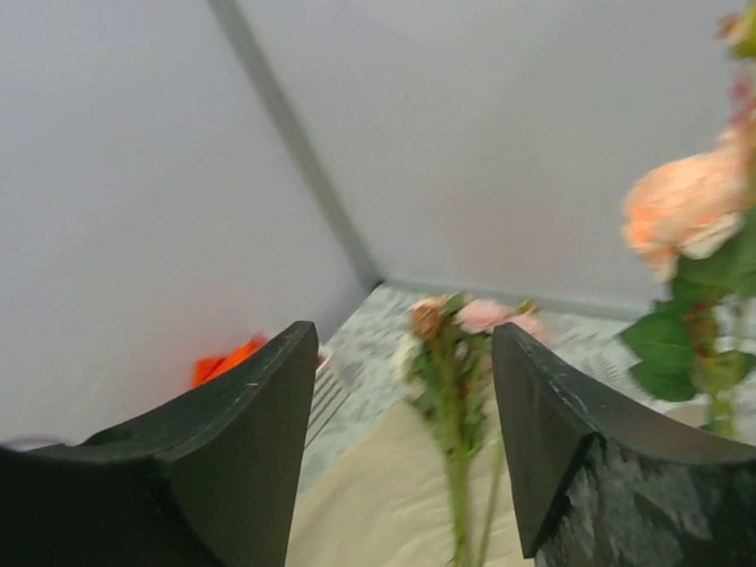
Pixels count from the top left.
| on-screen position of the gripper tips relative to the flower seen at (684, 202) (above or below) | below |
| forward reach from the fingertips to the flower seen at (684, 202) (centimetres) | 9.8 |
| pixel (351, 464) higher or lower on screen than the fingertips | lower |
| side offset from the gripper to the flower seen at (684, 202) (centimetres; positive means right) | 12.5 |
